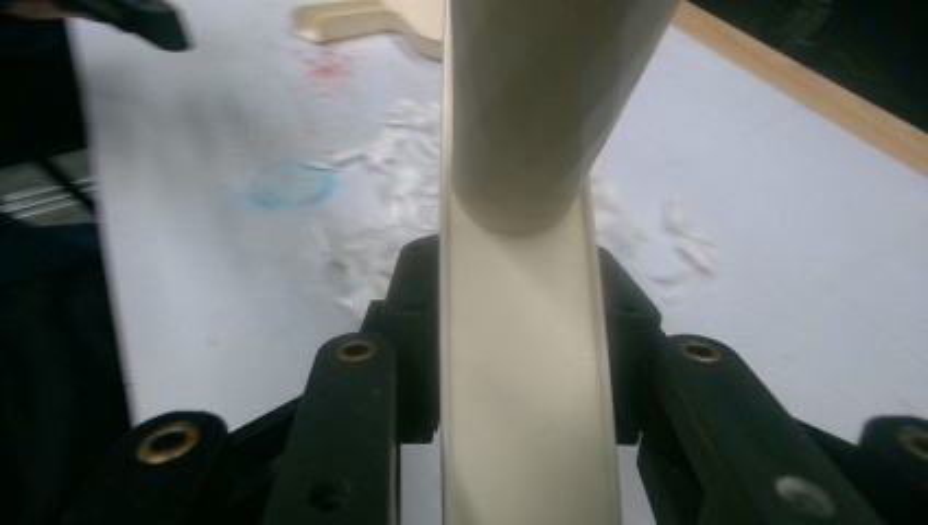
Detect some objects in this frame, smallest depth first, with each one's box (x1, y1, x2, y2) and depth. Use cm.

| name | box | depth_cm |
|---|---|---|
| beige plastic scoop | [438, 0, 676, 525] | 7.9 |
| white foam piece | [674, 238, 720, 276] | 27.7 |

